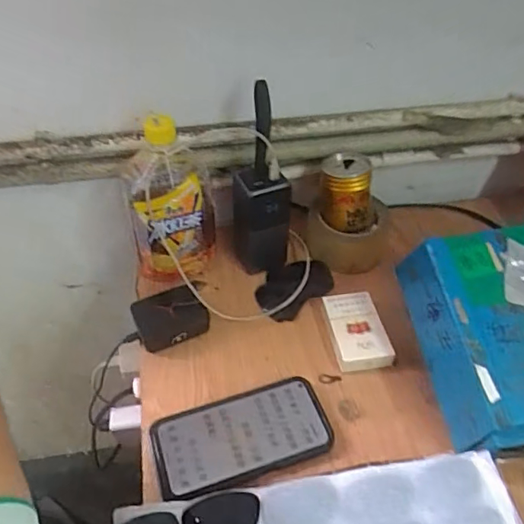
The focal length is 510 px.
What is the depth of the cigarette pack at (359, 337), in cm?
56.3
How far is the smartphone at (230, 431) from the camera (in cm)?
48.2
